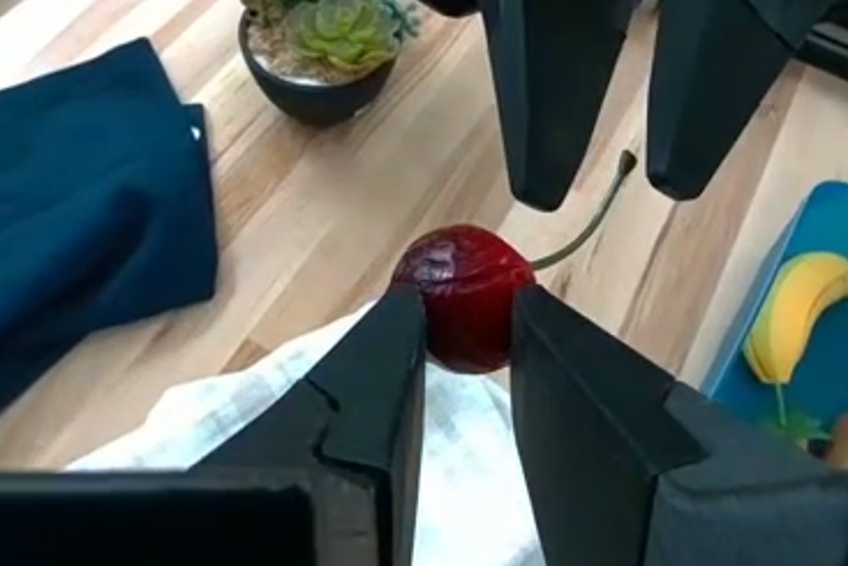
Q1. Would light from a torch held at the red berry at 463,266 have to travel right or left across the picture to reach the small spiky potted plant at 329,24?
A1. Left.

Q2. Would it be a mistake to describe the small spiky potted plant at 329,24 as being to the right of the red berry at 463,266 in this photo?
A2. Yes.

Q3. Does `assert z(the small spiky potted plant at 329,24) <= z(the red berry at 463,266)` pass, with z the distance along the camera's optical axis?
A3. No.

